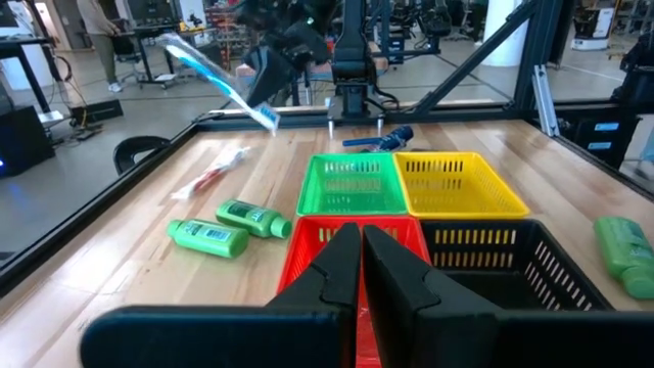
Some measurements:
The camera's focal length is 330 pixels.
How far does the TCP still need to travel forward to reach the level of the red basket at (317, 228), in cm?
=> 19.1 centimeters.
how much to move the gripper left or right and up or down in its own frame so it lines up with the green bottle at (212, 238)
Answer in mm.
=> 138 millimeters left, then 121 millimeters down.
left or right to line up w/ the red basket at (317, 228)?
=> Left.
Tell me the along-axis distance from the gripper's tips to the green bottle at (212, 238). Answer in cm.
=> 22.2 centimeters.
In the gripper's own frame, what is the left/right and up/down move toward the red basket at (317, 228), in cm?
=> 2.2 centimeters left, then 9.2 centimeters down.
